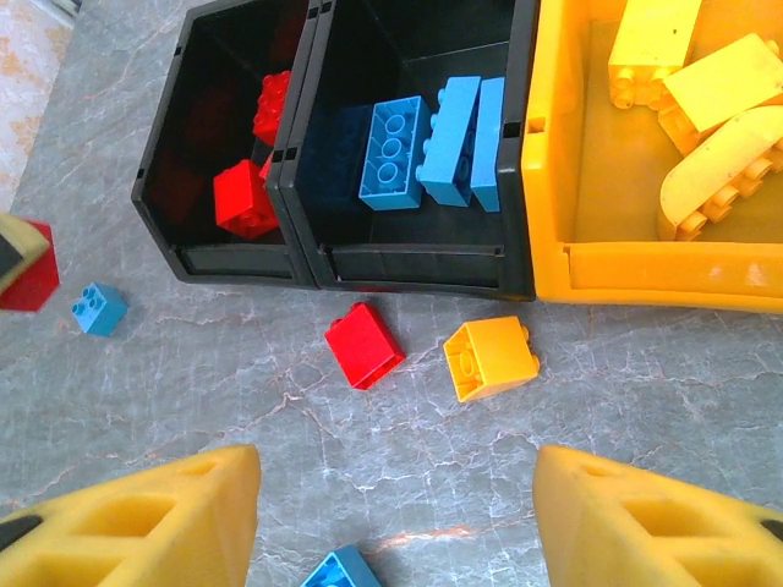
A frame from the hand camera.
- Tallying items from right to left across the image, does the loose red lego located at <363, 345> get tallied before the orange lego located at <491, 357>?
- no
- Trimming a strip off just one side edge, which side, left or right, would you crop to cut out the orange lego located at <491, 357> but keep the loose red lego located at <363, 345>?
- right
